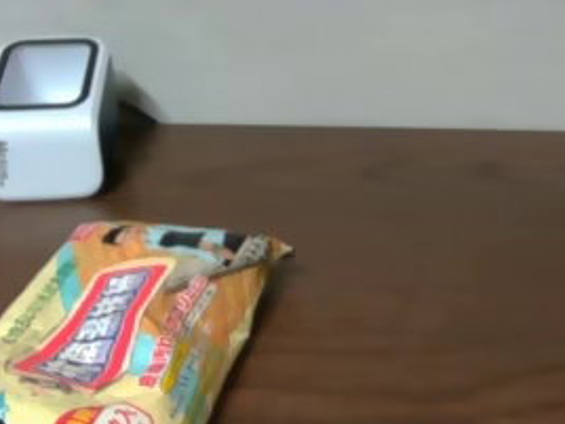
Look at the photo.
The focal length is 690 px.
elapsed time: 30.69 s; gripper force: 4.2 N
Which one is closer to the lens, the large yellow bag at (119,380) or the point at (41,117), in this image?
The large yellow bag.
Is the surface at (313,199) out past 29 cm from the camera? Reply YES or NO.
YES
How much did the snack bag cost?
Can't tell from the photo.
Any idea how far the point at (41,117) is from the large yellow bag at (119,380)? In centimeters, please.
Best guess: 25.4 cm.
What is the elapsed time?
30.69 s
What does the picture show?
A colorful, mostly yellow packet lies on a dark brown wooden surface near a white device with a black-rimmed opening, with a pale wall behind.
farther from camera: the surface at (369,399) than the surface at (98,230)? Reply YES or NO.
NO
